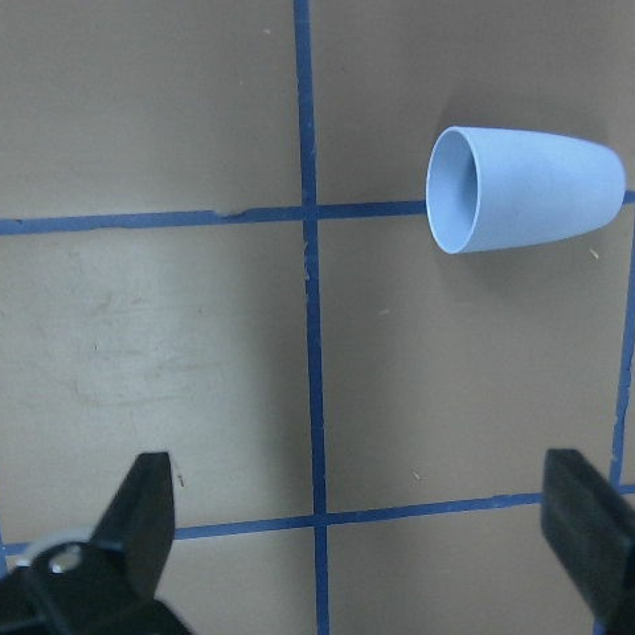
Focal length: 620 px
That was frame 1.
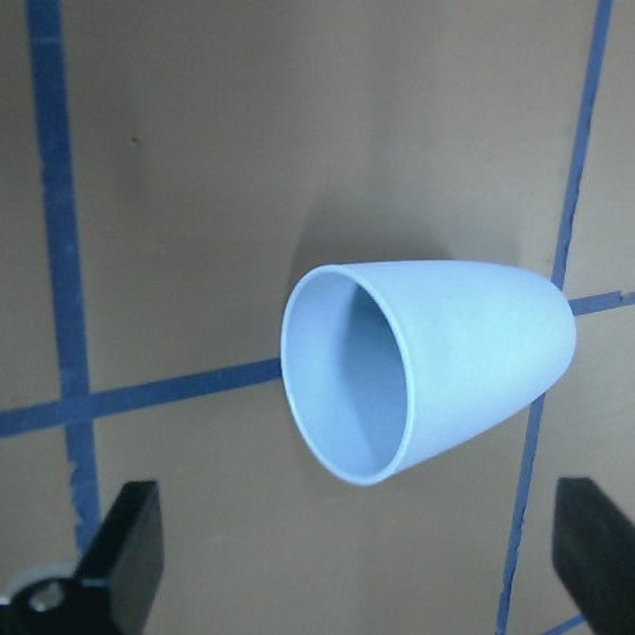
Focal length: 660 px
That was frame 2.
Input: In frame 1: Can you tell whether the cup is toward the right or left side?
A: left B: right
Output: B
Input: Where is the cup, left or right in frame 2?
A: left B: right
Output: B
